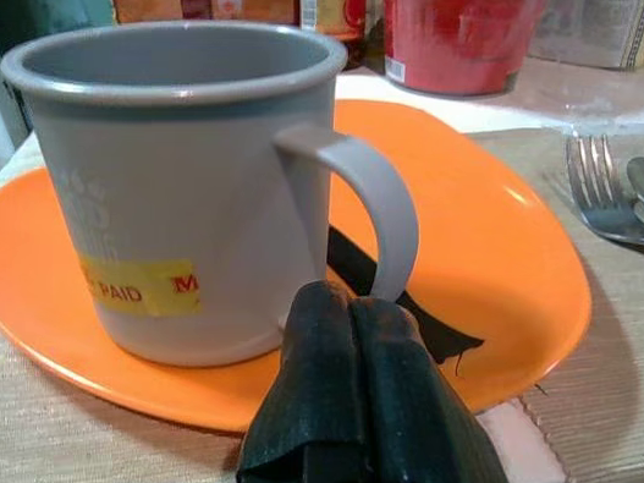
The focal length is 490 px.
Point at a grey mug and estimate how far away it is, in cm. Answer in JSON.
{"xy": [180, 187], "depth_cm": 11.6}
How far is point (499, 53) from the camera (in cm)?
35.5
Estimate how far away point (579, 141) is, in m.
0.240
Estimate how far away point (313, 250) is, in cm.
14.9
